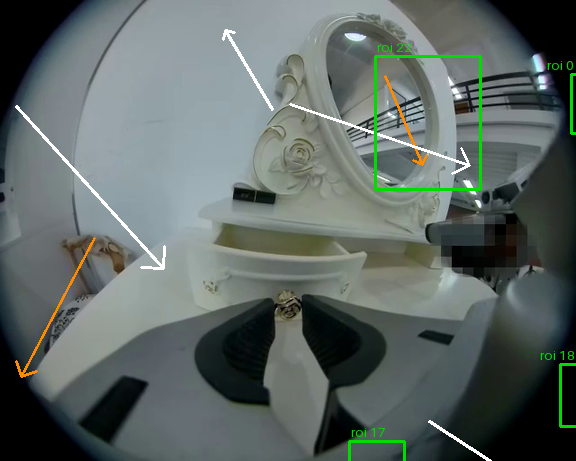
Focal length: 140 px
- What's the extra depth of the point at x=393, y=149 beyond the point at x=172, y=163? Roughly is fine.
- About 2488 mm.
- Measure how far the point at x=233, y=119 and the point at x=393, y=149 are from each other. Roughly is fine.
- Straight line: 4249 mm.
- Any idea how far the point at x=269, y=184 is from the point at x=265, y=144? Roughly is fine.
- 73 mm
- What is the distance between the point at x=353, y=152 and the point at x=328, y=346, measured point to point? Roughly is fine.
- Just about 305 mm.
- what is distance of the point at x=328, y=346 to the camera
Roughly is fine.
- Approximately 64 mm.
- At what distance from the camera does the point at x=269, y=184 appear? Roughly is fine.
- Around 242 mm.
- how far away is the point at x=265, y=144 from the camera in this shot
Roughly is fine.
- Close to 219 mm.
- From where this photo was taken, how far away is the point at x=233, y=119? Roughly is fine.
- 220 mm, roughly.
